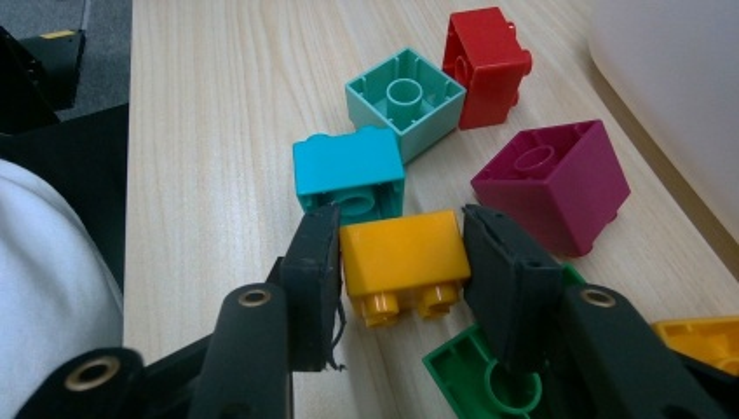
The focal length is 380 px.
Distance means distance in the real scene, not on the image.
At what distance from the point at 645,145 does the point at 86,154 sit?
301 mm

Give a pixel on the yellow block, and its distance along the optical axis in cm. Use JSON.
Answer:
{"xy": [401, 257], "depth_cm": 8.7}

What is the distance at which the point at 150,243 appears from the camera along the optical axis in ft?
0.445

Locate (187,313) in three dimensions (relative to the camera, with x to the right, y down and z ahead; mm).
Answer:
(-59, 34, 123)

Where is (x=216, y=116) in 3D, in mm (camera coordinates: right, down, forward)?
(-66, -40, 163)

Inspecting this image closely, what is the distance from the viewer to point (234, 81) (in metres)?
0.173

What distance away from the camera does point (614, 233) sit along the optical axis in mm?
130

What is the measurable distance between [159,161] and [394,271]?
11.8 centimetres

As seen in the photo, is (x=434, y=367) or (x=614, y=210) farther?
(x=614, y=210)

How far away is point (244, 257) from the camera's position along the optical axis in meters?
0.132

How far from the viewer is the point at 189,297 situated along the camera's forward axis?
0.126 metres

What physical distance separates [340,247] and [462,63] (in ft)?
0.306

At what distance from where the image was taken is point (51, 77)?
1.063 metres

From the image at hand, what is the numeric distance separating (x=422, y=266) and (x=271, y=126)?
0.335 ft

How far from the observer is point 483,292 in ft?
0.273

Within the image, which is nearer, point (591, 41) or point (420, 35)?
point (591, 41)

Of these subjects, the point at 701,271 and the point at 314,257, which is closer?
the point at 314,257

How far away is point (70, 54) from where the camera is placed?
1.105 m
